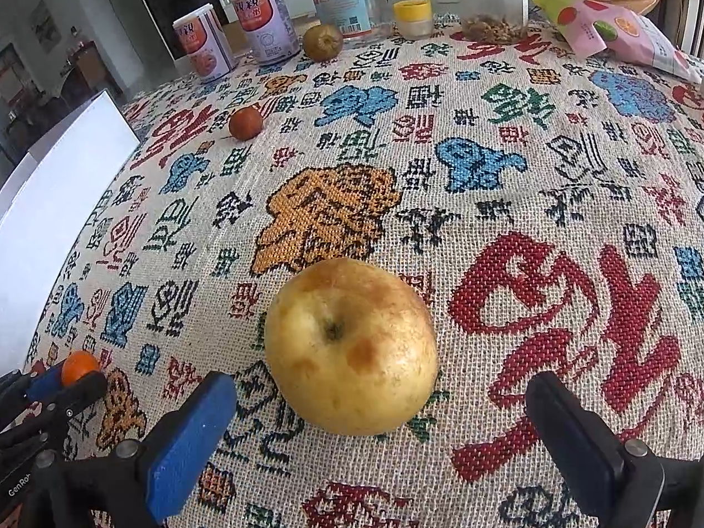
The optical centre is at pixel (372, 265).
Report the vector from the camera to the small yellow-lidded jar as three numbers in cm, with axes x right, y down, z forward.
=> (4.0, -30.8, 31.6)
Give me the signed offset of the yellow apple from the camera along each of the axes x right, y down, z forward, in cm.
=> (-0.9, 2.0, 10.6)
